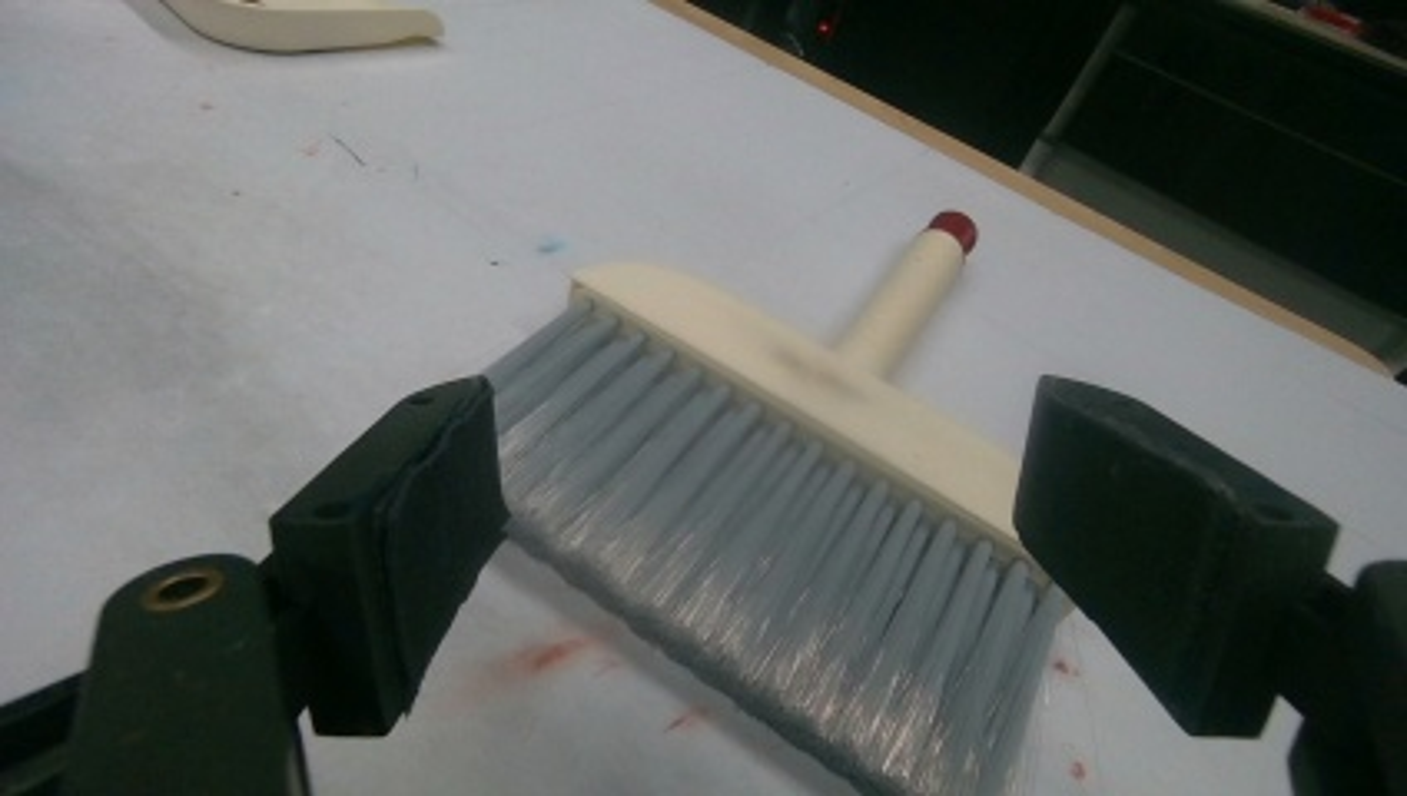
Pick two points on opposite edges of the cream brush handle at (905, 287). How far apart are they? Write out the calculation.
Actual span ≈ 2.2 cm
Opposite edges: (887, 274), (936, 308)
Span in the image = √((936 − 887)² + (308 − 274)²) = 60 px
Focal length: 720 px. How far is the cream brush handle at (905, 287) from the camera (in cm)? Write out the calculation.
Depth = focal length × actual span / span in the image = 720 × 2.2 / 60 = 26.4 cm
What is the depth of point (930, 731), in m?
0.15
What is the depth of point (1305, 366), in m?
0.34
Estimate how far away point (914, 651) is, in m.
0.16
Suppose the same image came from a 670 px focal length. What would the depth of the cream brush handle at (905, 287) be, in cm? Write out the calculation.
Depth = focal length × actual span / span in the image = 670 × 2.2 / 60 = 24.6 cm
